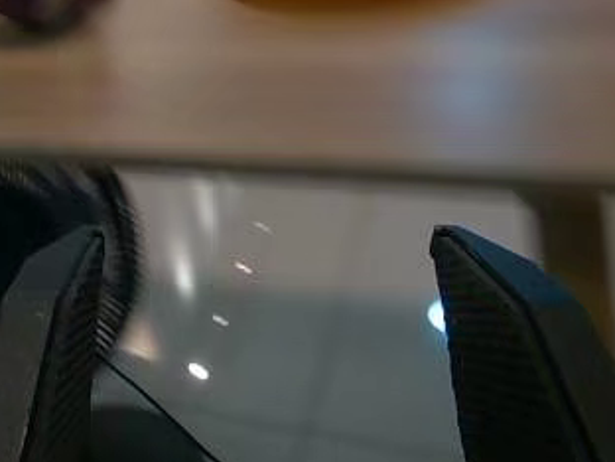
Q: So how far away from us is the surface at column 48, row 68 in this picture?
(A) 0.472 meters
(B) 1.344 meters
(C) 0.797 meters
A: A
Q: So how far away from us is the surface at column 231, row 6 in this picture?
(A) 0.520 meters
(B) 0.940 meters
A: A
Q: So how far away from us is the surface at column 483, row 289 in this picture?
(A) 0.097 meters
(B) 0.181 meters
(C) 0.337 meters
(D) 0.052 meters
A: A
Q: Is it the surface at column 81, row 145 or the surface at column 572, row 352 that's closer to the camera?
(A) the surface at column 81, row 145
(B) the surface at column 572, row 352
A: B
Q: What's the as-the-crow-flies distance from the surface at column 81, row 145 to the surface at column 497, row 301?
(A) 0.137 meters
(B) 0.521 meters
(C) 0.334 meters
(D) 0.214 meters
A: C
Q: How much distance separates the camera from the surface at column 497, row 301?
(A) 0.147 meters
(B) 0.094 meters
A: B
